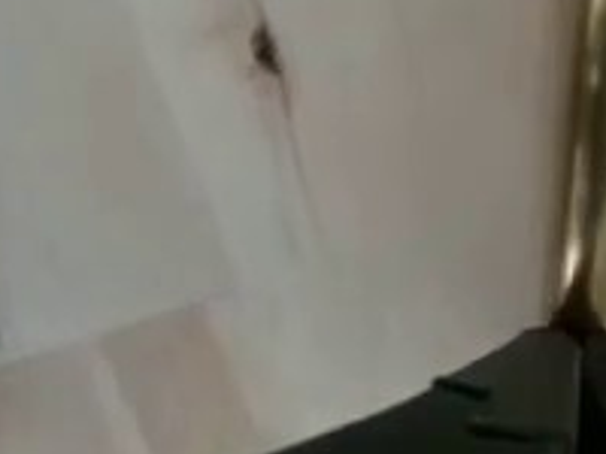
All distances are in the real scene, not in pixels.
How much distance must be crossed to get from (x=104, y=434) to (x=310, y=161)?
0.140ft

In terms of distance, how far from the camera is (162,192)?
0.11 metres

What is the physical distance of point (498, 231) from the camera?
0.344 ft

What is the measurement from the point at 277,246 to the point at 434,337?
20 mm

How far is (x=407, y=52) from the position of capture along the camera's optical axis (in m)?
0.10

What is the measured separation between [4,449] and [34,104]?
4.3cm

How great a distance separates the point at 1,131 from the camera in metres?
0.11

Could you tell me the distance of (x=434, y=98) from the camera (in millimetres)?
101

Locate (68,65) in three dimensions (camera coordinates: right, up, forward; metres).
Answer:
(-0.024, 0.017, 0.107)

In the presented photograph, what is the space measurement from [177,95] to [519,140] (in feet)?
0.12

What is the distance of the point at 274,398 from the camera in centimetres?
11.7

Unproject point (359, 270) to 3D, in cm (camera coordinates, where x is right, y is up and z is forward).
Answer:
(0.6, -0.5, 10.9)

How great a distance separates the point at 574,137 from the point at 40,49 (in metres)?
0.06

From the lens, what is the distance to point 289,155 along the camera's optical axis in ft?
0.35

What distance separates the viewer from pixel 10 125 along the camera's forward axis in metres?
0.11

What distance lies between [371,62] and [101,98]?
29 mm

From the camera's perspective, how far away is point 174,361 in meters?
0.12

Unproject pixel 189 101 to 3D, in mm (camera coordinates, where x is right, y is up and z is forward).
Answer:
(-11, 13, 106)
